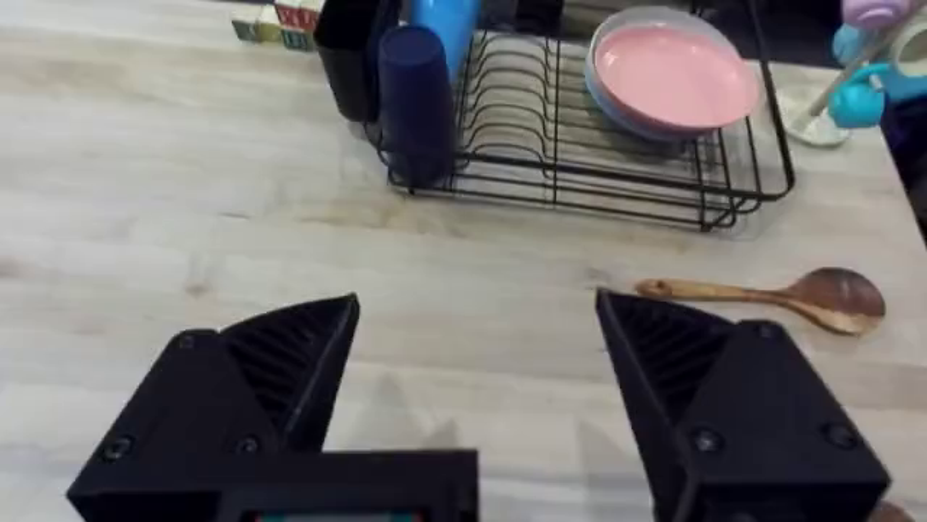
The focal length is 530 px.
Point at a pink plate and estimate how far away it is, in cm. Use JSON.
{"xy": [672, 71], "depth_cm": 60.7}
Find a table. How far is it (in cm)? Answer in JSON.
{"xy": [174, 189], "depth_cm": 54.3}
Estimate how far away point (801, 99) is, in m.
0.666
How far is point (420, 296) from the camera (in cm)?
50.7
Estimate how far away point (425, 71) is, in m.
0.431
